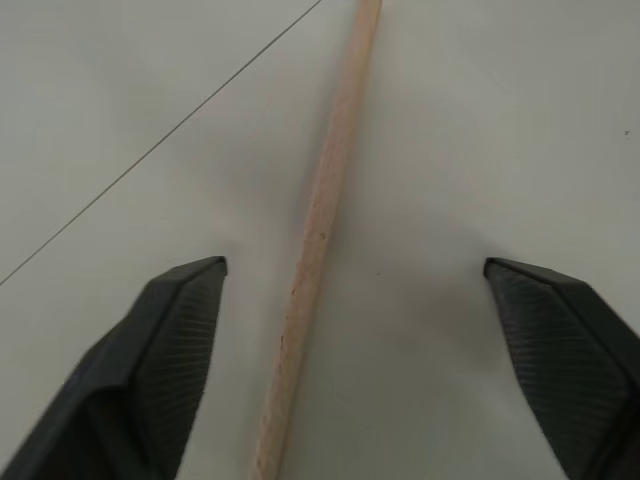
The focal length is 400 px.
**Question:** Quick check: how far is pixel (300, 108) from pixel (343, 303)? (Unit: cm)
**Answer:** It comes to 6.4 cm.

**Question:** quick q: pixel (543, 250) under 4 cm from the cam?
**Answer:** no

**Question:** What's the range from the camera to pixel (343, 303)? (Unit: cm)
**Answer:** 10.3 cm, roughly.

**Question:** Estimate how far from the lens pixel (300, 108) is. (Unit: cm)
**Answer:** I'd say 12.6 cm.

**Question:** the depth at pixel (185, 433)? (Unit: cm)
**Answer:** 7.2 cm or so.

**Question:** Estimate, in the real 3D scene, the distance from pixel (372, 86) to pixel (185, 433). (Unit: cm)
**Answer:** Close to 10.5 cm.

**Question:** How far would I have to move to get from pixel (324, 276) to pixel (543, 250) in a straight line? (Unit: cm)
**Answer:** About 5.6 cm.

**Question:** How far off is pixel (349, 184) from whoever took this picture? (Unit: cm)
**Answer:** Approximately 11.3 cm.

